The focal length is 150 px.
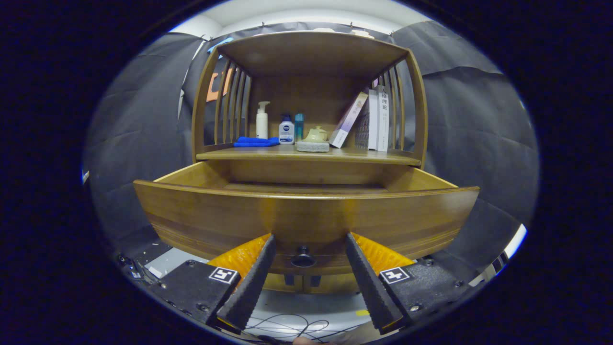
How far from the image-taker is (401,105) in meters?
0.34

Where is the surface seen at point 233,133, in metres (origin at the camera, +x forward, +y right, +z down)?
(0.477, -0.271, -0.166)

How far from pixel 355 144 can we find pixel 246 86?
1.845 ft

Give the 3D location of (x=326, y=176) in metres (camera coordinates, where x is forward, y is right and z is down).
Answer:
(0.437, 0.044, 0.006)

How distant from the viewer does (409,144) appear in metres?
0.84

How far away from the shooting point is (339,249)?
0.479ft

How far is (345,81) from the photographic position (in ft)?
1.75

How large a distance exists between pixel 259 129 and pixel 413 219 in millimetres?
556

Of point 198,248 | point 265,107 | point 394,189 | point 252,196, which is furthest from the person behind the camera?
point 265,107

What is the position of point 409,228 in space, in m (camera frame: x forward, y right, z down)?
(0.142, 0.115, 0.073)

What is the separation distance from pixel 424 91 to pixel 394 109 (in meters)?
0.17

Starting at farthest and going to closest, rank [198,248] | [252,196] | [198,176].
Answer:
[198,176] → [198,248] → [252,196]

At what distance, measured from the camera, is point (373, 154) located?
358 millimetres

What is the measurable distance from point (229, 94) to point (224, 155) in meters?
0.28

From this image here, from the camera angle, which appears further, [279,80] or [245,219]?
[279,80]

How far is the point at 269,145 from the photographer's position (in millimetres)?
478

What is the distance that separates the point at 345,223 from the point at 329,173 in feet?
1.00

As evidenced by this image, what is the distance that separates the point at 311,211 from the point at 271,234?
0.163 feet

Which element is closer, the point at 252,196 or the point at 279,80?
the point at 252,196

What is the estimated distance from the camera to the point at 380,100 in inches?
16.18

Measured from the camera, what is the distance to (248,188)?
0.40m

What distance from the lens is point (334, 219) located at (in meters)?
0.13

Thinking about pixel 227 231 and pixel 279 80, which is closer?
pixel 227 231
